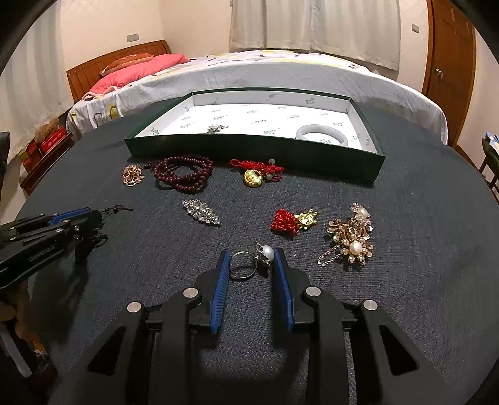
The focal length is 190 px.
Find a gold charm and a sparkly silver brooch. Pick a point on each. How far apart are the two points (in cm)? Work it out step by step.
Gold charm: at (257, 173), depth ≈ 18.3 cm
Sparkly silver brooch: at (201, 212), depth ≈ 15.5 cm
Offset in the image plane ≈ 6.0 cm
Depth offset = 18.3 − 15.5 = 2.8 cm
Total distance = √(offset in the image plane² + depth offset²) = √(6.0² + 2.8²) = 6.6 cm
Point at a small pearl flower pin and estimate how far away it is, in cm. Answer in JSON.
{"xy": [215, 128], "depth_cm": 26.2}
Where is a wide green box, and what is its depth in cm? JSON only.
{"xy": [249, 149], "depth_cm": 18.6}
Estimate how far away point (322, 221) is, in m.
0.148
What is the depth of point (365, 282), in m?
0.110
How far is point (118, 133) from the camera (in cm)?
33.0
